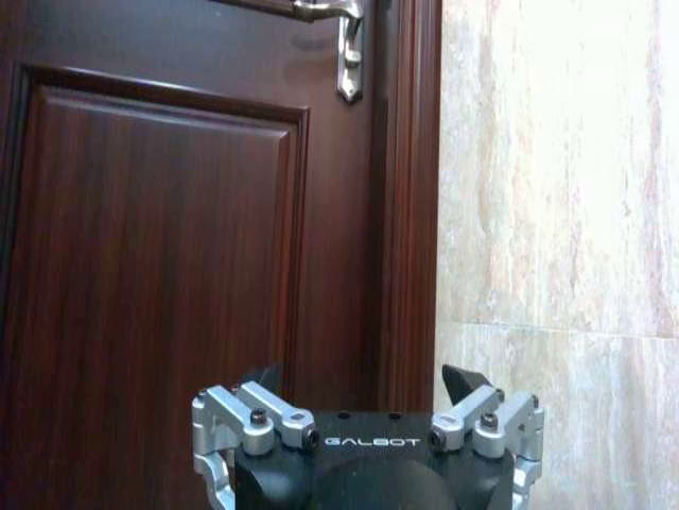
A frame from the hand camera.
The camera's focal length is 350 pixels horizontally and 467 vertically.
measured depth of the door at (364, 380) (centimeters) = 55.7
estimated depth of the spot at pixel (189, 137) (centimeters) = 56.1
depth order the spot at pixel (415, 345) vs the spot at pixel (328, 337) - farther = spot at pixel (328, 337)
